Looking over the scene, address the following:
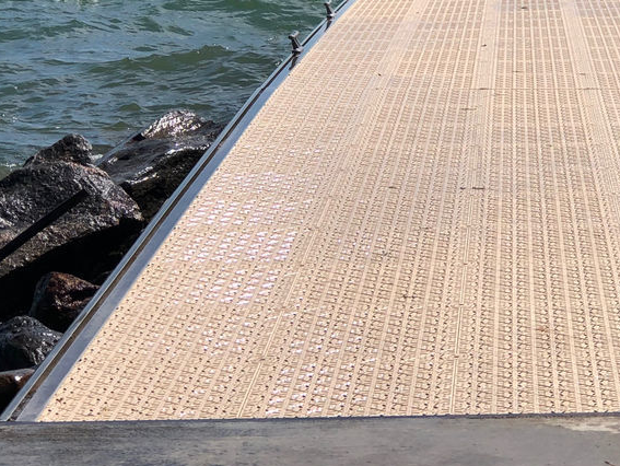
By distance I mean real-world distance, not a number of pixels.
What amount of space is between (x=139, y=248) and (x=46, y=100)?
7.13 meters

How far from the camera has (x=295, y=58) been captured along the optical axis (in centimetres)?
798

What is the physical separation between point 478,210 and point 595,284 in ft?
2.82

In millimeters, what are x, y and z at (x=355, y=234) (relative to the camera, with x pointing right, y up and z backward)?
(175, -6, -4983)

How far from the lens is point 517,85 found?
23.1ft

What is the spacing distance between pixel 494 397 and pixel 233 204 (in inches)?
79.3

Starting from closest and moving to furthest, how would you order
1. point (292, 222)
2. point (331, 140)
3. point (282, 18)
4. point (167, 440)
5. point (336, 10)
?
point (167, 440)
point (292, 222)
point (331, 140)
point (336, 10)
point (282, 18)

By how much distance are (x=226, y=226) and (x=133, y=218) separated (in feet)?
7.72

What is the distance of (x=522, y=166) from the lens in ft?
18.5

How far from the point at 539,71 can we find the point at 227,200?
260cm

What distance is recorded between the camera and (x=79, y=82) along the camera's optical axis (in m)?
12.4

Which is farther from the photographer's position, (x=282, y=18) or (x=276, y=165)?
(x=282, y=18)

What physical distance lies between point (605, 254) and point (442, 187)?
981mm

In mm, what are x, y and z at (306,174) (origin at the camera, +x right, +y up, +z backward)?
(-13, 256, -5737)

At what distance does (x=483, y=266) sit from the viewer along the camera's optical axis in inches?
181

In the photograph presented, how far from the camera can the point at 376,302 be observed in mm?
4359

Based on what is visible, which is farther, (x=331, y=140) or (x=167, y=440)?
(x=331, y=140)

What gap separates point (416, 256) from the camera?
4.72 meters

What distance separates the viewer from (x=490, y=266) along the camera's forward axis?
4.60 m

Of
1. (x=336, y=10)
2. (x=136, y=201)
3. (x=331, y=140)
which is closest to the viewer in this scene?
(x=331, y=140)

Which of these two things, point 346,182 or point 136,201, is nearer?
point 346,182

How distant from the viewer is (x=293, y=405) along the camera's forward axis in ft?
12.3

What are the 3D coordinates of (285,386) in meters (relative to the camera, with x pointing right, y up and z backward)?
(-0.07, -0.44, -3.86)
